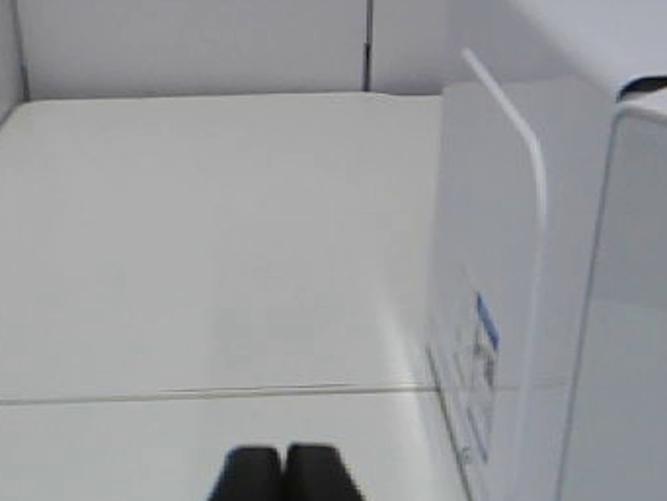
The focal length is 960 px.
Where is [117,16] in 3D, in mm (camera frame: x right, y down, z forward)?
(-227, -246, 1006)

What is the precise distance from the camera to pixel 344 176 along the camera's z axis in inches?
33.69

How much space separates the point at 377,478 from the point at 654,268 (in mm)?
268

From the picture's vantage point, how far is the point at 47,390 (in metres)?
0.567

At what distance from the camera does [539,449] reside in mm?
329

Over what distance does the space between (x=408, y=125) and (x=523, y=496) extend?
2.136 ft

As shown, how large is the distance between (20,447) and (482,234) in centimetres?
28.0

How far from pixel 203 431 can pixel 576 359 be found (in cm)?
28.8

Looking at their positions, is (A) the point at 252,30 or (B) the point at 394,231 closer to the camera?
(B) the point at 394,231

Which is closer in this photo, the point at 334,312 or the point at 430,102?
the point at 334,312

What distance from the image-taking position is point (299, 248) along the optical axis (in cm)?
73.1

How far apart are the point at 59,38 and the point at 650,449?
2.887 feet

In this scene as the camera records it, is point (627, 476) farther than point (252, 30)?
No

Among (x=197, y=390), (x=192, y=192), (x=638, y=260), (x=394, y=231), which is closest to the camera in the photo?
(x=638, y=260)

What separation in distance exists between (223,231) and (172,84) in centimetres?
34.1

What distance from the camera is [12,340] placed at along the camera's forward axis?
0.618 metres

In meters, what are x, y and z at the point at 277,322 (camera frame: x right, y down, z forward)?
(-0.037, 0.048, 0.636)

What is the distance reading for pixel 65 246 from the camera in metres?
0.738

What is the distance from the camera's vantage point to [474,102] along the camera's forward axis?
1.407ft

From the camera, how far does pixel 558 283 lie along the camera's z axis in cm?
30.8

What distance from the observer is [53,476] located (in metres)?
0.495

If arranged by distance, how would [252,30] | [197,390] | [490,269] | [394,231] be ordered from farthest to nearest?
[252,30] → [394,231] → [197,390] → [490,269]

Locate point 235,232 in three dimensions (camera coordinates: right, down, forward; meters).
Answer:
(-0.078, -0.014, 0.756)
